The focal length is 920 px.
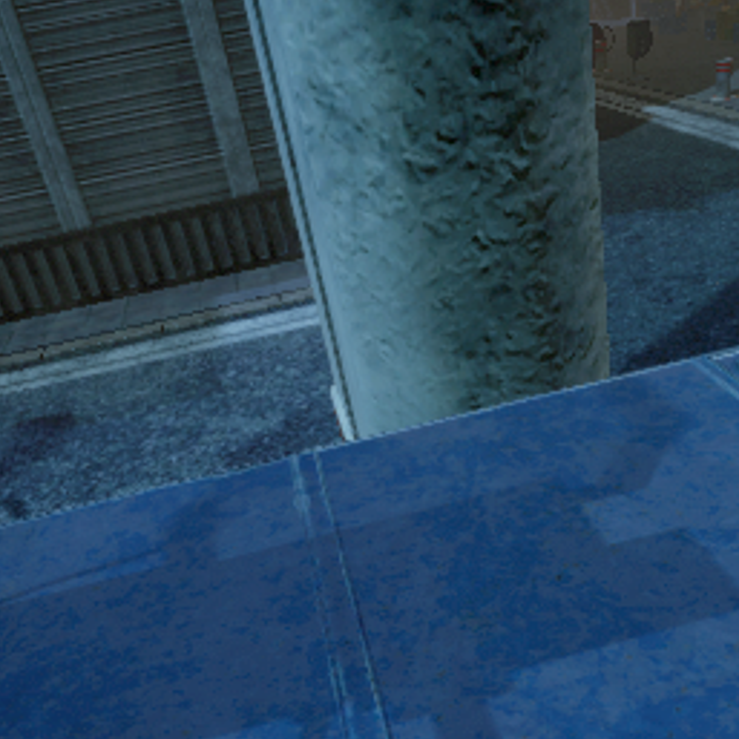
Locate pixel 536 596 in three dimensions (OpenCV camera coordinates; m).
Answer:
(0.27, 0.37, 1.44)

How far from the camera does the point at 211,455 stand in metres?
7.02

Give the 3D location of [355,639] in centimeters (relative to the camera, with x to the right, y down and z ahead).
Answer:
(-2, 44, 143)

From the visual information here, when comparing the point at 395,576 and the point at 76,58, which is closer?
the point at 395,576

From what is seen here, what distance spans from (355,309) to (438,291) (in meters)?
0.25

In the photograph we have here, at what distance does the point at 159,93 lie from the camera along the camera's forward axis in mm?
10733

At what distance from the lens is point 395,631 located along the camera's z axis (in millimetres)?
1428

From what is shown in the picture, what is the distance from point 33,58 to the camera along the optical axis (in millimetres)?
10476

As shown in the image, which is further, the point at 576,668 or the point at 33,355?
the point at 33,355

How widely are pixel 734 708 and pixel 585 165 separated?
5.72 ft

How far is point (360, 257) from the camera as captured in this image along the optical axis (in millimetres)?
2552

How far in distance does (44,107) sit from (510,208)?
30.2 ft

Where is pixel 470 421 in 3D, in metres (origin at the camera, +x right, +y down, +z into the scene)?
(0.23, 0.13, 2.09)

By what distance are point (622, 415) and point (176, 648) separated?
1052 mm

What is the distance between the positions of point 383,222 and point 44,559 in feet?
3.88

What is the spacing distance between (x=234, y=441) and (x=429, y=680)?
5.99m

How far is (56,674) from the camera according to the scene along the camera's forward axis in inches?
59.2

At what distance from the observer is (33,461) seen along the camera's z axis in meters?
7.56

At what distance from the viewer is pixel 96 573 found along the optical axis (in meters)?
1.78

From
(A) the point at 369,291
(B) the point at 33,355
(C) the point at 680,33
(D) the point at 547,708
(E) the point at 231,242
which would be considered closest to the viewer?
(D) the point at 547,708

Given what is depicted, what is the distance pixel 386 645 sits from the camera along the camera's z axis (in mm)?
1398

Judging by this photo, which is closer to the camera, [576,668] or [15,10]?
[576,668]

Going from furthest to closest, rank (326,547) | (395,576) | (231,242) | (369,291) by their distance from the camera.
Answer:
(231,242) > (369,291) > (326,547) > (395,576)
